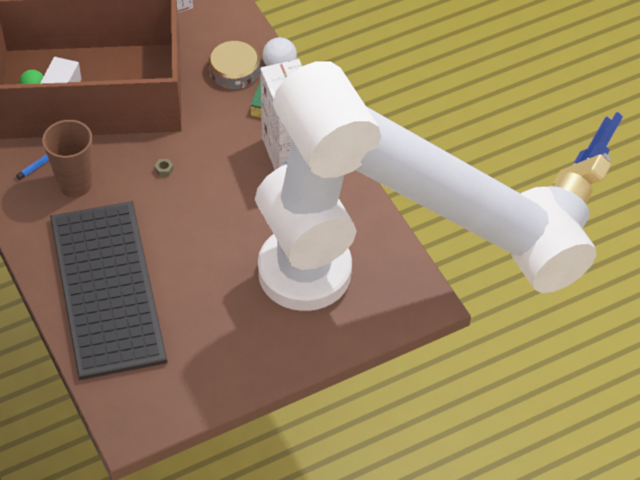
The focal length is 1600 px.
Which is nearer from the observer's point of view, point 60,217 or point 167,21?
point 60,217

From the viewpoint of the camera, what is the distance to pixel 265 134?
100.39 inches

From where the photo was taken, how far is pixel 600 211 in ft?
11.46

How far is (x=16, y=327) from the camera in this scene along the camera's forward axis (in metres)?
3.29

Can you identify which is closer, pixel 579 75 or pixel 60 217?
pixel 60 217

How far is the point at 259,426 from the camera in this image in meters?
3.16

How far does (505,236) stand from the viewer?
2303 mm

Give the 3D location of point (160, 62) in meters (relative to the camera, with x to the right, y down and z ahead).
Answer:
(-0.268, -0.298, 2.683)

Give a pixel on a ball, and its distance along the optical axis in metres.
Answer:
[279,51], 2.634 metres

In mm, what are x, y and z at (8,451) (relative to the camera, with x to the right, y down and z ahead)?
(-609, 413, 3120)

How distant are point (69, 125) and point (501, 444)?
3.812ft

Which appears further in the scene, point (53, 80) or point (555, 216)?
point (53, 80)

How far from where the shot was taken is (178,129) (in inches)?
102.04

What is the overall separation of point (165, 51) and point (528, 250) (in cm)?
75.4

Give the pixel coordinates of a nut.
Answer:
[164,164]

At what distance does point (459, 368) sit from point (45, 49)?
109.7cm

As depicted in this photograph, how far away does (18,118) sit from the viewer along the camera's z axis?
2545 millimetres

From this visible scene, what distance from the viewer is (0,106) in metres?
2.52

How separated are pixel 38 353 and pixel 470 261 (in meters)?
0.93
